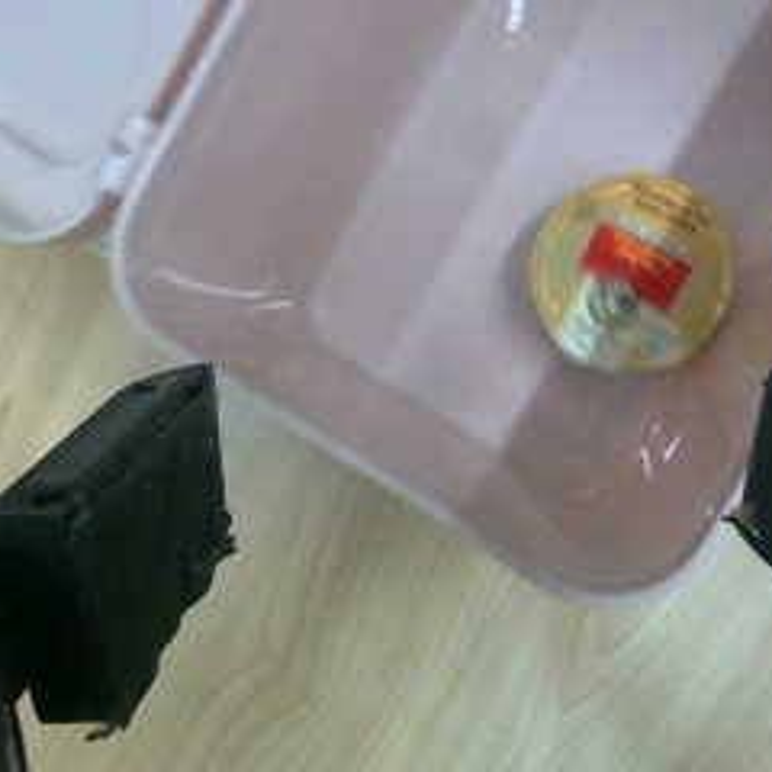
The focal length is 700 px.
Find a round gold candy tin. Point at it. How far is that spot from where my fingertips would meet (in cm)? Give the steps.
Where the fingertips would meet: pixel (481, 433), depth ≈ 11.4 cm
Round gold candy tin: pixel (632, 262), depth ≈ 25.4 cm
Ahead = object depth − fingertip depth = 25.4 − 11.4 = 14.0 cm
Right of the fingertips ≈ 6.7 cm
Down from the fingertips ≈ -5.3 cm
Straight-line distance = √(ahead² + right² + down²) = √(14.0² + 6.7² + (-5.3)²) = 16.4 cm
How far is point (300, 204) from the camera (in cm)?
24.4
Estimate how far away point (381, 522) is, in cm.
29.0
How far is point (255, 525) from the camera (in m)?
0.299
